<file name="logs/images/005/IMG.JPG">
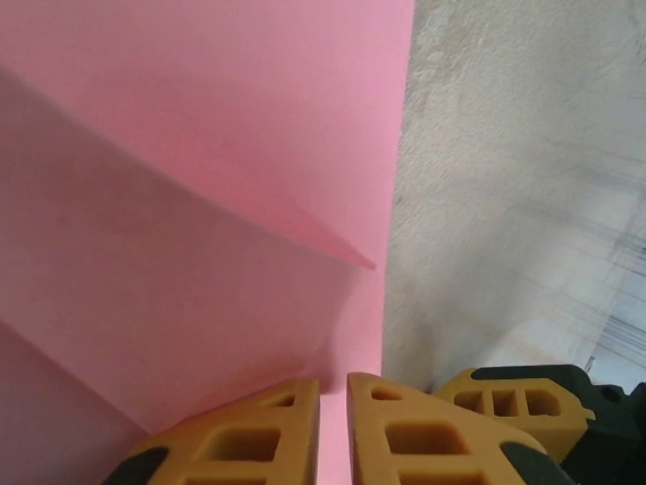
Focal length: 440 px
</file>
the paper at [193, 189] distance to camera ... 5.8 cm
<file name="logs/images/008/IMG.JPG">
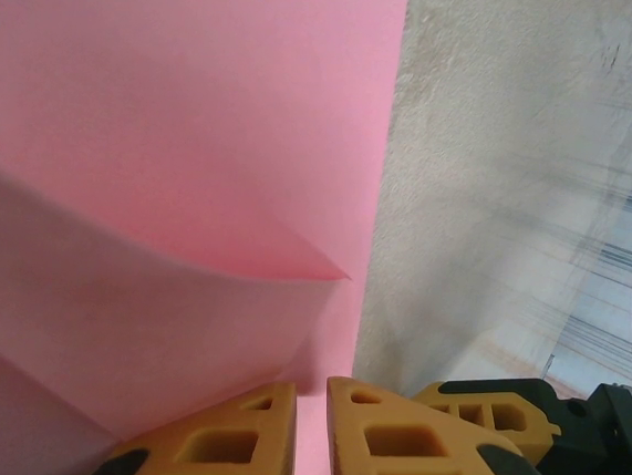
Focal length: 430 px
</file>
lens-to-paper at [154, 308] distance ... 6.0 cm
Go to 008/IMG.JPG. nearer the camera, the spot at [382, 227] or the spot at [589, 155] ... The spot at [382, 227]
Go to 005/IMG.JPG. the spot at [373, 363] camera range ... 11.5 cm
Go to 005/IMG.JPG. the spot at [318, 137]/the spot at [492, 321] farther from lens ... The spot at [492, 321]
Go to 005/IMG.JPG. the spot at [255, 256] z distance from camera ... 7.0 cm
